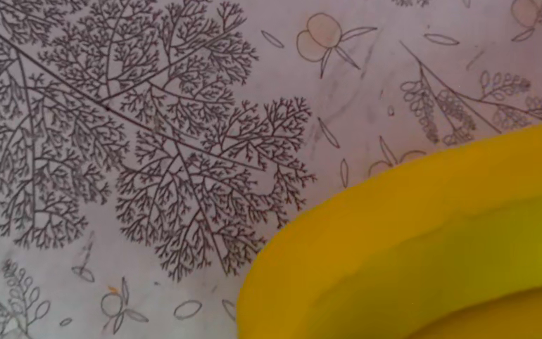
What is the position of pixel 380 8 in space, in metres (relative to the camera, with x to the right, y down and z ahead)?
(0.033, -0.046, 0.139)

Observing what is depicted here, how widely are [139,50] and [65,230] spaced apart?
0.162 feet

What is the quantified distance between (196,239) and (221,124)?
3.0 centimetres

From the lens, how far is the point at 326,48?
13.7cm

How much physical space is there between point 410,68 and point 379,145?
24 mm

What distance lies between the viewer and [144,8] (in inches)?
5.17

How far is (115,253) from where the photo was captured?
0.131 m

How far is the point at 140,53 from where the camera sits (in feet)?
0.431

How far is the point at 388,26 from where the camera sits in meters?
0.139

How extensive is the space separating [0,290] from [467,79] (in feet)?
0.464

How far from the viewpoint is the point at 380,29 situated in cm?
13.9

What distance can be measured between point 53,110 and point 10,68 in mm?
16

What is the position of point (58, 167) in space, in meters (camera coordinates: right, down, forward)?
(-0.058, -0.001, 0.130)

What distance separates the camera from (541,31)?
144 millimetres

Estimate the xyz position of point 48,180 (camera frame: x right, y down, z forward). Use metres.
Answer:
(-0.060, 0.002, 0.129)

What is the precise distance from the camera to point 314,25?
0.448 feet

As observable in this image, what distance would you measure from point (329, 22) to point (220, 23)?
0.107ft

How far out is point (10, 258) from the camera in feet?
0.422
